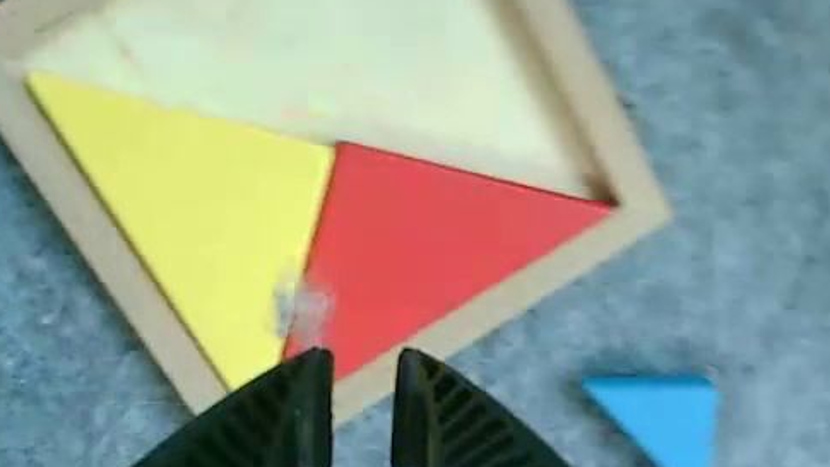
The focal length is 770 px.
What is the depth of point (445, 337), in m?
0.18
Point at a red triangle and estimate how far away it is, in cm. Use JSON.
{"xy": [442, 236], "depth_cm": 17.9}
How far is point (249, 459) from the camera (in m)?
0.10
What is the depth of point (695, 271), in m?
0.20
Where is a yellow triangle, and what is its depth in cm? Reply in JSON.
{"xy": [201, 204], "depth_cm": 17.1}
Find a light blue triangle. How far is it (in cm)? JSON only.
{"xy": [664, 423], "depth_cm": 19.3}
